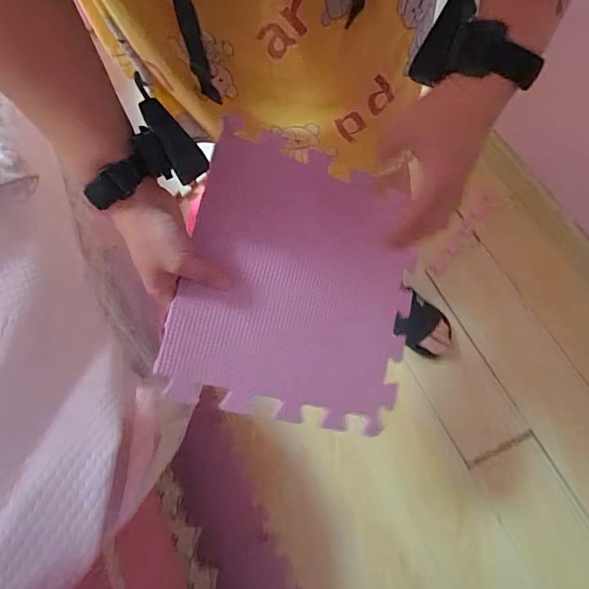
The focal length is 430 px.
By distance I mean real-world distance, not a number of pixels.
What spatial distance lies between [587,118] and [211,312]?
95.2 cm

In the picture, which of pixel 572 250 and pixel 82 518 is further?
pixel 572 250

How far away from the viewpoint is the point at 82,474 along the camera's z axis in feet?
1.561

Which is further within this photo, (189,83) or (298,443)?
(298,443)

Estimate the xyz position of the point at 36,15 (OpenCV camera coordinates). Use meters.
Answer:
(-0.186, -0.201, 0.312)

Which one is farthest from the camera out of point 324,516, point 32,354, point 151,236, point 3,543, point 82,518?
point 324,516

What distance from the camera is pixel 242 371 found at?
1.449ft

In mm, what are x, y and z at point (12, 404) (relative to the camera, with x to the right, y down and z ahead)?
(-322, 126, 495)

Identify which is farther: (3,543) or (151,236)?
(3,543)

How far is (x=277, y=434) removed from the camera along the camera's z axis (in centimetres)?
94.8

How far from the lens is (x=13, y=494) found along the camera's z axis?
44.6cm

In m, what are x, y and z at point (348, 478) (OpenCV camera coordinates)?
(0.115, 0.388, 0.915)

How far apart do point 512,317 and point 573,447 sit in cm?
28.3

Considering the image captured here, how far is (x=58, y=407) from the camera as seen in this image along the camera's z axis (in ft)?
1.758

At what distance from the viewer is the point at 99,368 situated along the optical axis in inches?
24.07

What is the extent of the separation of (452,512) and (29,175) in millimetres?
954

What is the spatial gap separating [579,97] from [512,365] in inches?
23.49

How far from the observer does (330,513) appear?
900mm

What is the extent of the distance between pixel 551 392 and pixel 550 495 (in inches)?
7.80

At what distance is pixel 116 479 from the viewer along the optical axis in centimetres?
49.3

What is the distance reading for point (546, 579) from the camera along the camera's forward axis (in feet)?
2.565

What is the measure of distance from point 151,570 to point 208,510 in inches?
8.95

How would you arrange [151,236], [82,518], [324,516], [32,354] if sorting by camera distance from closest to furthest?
1. [151,236]
2. [82,518]
3. [32,354]
4. [324,516]
